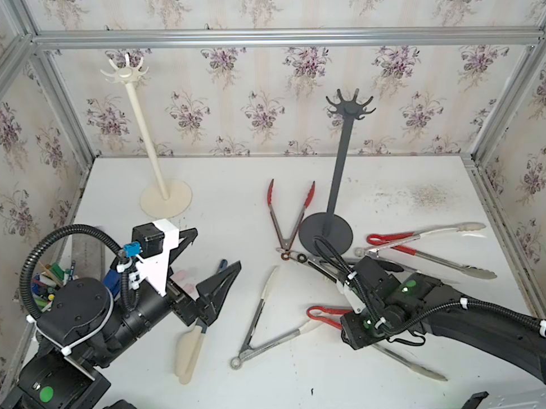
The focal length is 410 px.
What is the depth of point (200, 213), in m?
1.093
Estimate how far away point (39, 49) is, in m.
0.954
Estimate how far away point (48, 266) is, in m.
0.845
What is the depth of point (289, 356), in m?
0.862
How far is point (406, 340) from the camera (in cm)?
68.4
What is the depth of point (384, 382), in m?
0.834
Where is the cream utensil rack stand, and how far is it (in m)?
(163, 200), 1.118 m
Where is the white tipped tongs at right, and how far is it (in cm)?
(460, 228), 106.7 cm
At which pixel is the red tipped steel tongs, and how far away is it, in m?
(285, 242), 1.024 m
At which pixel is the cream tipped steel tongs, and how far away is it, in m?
(247, 350), 0.851 m
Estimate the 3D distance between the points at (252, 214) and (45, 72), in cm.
62.0
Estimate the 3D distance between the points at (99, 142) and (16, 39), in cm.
37.0
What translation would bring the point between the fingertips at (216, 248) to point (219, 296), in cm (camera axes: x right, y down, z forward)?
0.9, 6.0, -4.1
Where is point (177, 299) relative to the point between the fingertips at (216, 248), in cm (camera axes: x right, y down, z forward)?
-3.5, 5.1, -9.0
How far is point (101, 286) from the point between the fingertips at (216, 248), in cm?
18.3
